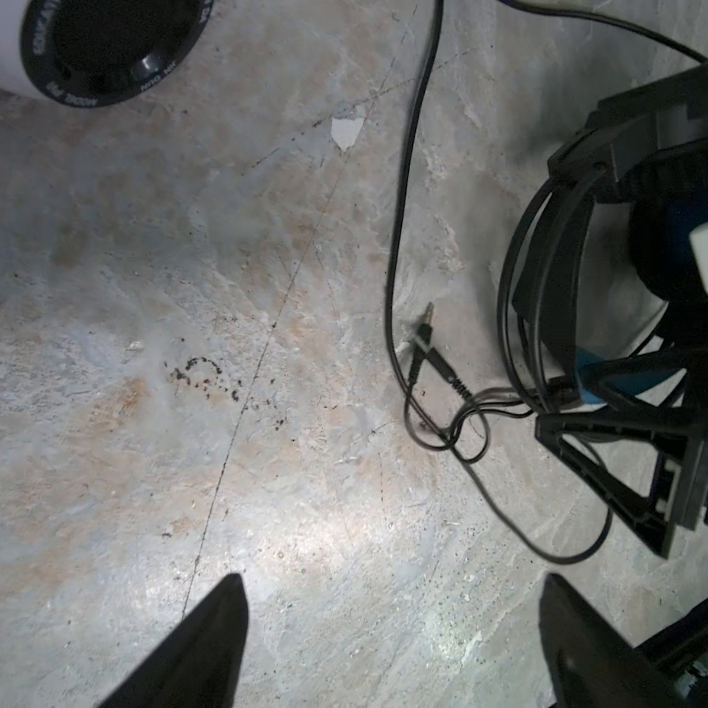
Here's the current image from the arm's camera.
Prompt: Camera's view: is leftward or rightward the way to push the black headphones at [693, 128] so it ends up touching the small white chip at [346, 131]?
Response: leftward

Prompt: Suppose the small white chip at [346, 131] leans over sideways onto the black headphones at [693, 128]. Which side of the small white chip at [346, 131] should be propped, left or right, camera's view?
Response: right

